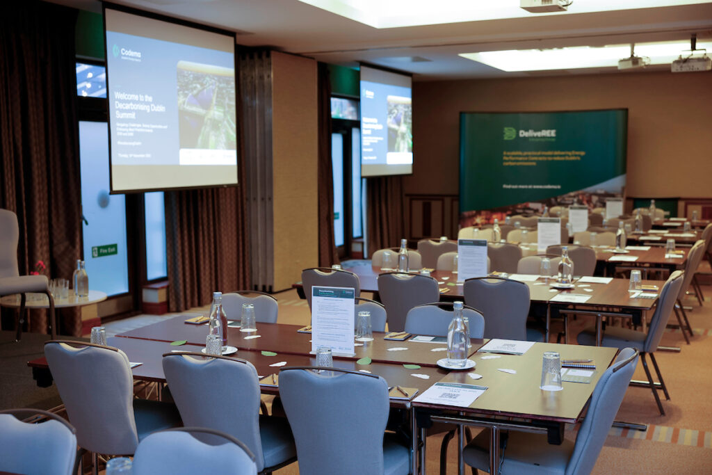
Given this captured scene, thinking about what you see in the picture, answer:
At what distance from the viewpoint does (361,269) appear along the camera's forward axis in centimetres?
628

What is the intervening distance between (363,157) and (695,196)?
19.3ft

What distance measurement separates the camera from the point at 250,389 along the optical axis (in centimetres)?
277

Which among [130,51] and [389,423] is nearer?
[389,423]

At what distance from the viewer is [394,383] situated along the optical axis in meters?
2.94

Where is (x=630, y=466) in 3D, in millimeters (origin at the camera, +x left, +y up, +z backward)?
(-1516, -1265, -3992)

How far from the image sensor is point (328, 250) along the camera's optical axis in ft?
35.6

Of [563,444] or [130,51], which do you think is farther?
[130,51]

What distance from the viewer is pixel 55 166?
6734 millimetres

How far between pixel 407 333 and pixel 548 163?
923 cm

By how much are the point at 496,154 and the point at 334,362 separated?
9917mm

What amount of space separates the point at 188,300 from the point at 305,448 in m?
5.80

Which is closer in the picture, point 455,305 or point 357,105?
point 455,305

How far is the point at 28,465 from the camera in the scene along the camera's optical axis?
2.21 metres

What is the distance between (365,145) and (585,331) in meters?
6.30

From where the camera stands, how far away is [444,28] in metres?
8.09

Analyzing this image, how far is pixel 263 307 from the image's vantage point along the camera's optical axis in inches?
173

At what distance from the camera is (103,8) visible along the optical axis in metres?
6.32

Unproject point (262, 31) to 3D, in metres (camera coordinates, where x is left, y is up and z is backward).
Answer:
(1.03, 2.27, -7.97)

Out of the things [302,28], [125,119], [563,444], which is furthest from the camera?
[302,28]

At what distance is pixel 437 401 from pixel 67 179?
5.26m

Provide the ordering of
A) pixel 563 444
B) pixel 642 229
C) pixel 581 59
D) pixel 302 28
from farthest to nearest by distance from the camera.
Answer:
pixel 581 59 → pixel 642 229 → pixel 302 28 → pixel 563 444

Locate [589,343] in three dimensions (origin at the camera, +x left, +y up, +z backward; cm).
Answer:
(-162, -74, -501)
